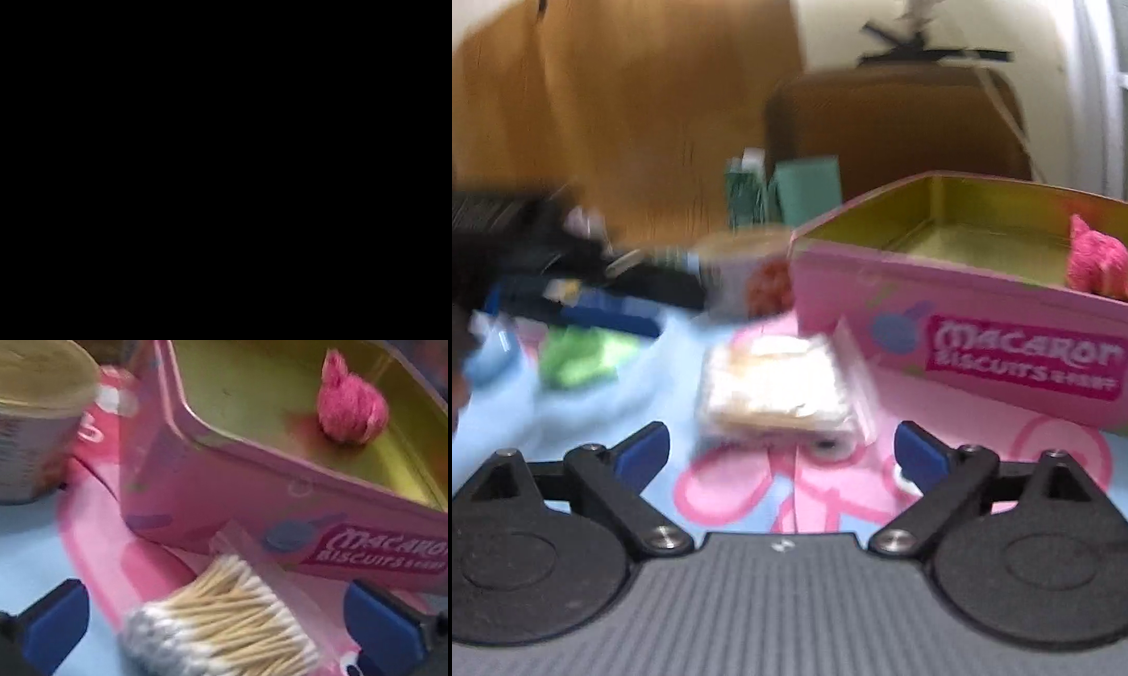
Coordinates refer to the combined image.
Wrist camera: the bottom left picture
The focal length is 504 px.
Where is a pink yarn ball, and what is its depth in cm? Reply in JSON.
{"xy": [350, 401], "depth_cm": 41.2}
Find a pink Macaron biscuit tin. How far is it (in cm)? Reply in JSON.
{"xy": [317, 539], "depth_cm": 25.0}
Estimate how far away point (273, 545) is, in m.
0.25
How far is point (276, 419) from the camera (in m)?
0.41
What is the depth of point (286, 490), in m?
0.22
